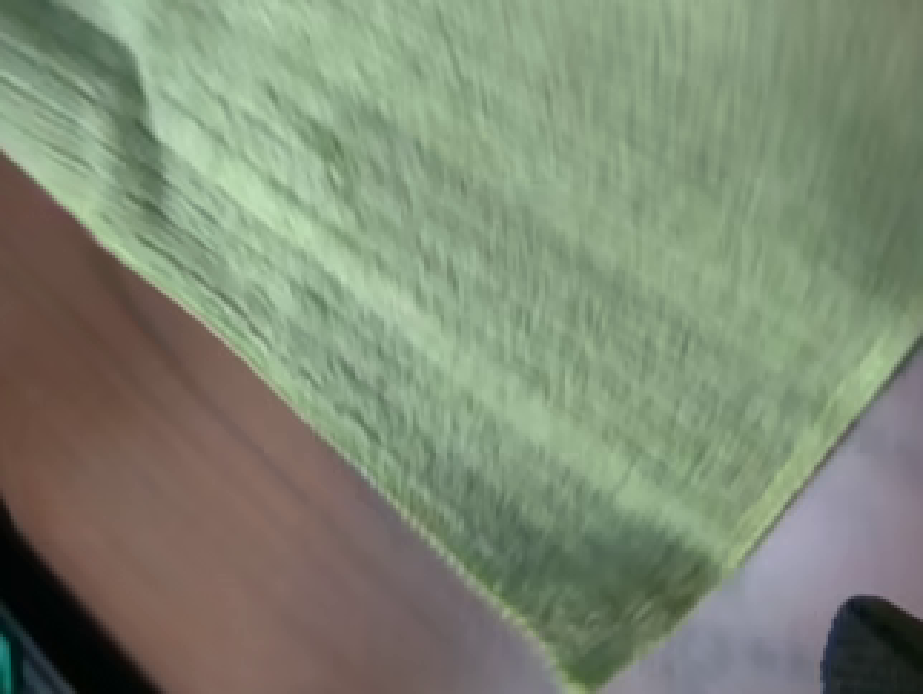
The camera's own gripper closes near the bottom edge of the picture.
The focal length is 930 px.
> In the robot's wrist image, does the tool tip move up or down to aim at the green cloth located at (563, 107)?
Up
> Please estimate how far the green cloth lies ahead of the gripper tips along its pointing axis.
Around 7.5 cm
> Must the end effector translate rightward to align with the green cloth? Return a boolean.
True
